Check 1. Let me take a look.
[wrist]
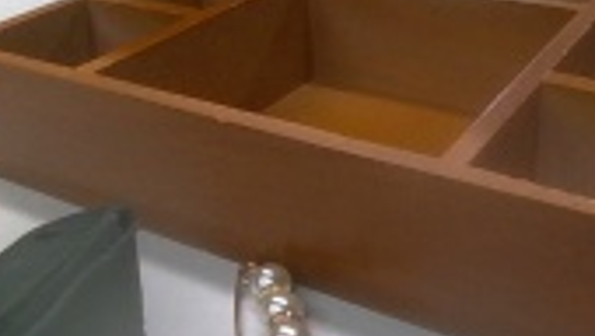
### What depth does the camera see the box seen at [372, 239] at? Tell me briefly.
The box seen at [372, 239] has a depth from the camera of 0.200 m.

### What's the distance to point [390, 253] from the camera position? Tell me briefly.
Measured from the camera, point [390, 253] is 0.199 m away.

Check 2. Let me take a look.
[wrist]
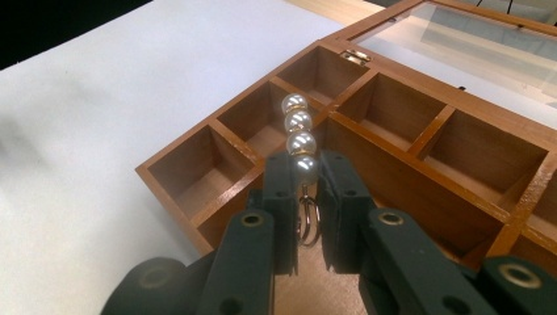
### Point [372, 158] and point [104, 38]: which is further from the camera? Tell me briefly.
Seen from the camera, of point [372, 158] and point [104, 38] the further one is point [104, 38].

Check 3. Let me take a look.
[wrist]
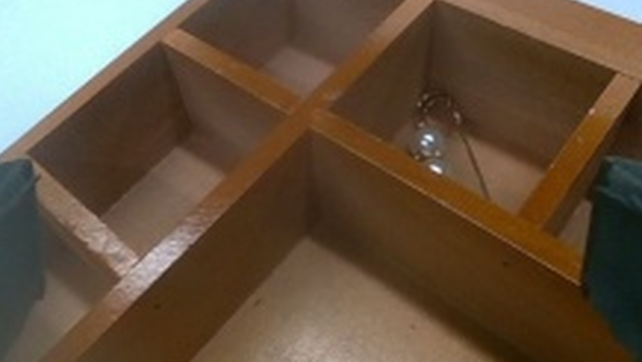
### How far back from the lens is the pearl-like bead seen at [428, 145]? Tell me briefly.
In camera coordinates, the pearl-like bead seen at [428, 145] has a depth of 0.226 m.

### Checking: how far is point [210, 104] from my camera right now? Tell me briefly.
The range from the camera to point [210, 104] is 0.212 m.

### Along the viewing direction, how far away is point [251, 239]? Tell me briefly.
Point [251, 239] has a depth from the camera of 0.184 m.

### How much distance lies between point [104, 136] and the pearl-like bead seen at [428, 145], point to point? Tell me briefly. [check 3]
The distance separating point [104, 136] and the pearl-like bead seen at [428, 145] is roughly 0.110 m.

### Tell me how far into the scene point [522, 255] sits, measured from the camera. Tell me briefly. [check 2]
The distance from the camera to point [522, 255] is 0.150 m.

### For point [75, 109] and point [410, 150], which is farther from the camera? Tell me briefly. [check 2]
Ranking point [75, 109] and point [410, 150] by depth, the farther comes out as point [75, 109].

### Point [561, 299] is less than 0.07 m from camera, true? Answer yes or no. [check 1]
No

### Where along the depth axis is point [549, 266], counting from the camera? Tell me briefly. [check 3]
Seen from the camera, point [549, 266] lies at a depth of 0.150 m.

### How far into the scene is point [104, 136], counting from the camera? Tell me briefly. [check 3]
Seen from the camera, point [104, 136] lies at a depth of 0.204 m.

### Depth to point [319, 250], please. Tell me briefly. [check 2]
Looking through the camera, point [319, 250] is about 0.199 m away.

